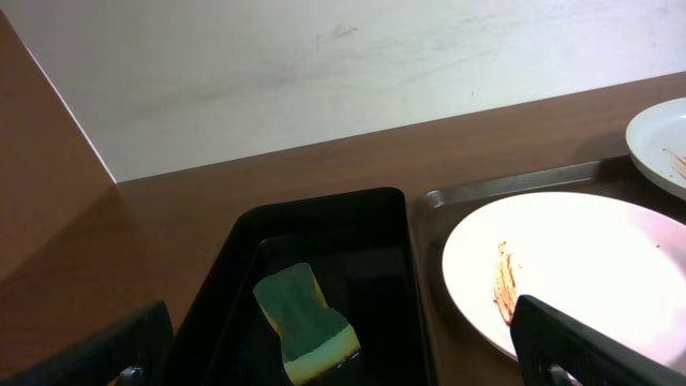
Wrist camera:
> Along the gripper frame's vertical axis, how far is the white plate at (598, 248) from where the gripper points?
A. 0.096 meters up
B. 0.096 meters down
B
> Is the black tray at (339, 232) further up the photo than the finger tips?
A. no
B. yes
B
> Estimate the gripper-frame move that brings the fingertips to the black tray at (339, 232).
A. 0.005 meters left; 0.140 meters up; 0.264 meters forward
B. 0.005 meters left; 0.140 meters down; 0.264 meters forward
B
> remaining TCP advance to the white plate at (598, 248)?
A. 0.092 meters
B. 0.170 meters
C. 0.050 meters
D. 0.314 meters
B
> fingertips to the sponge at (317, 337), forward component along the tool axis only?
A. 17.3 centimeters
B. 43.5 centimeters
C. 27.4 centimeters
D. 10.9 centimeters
D
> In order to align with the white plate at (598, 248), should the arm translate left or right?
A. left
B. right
B
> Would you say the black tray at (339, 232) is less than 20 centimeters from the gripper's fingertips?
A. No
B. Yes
A
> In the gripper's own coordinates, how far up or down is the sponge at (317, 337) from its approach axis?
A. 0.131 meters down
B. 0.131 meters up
A
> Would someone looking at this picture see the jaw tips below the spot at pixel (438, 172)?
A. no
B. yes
B
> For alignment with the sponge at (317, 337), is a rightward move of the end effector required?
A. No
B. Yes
A
